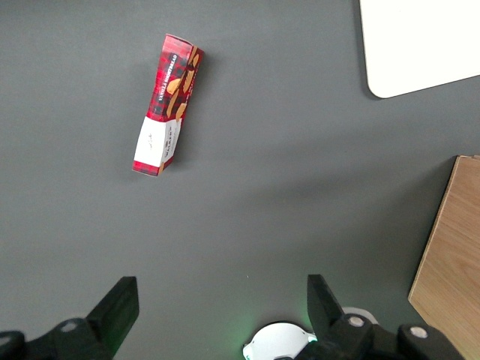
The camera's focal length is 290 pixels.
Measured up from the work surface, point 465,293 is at 13.2 centimeters.
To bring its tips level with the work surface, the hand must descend 41.8 centimeters.
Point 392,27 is 0.0 centimeters above the work surface.
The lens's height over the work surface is 55.5 centimeters.
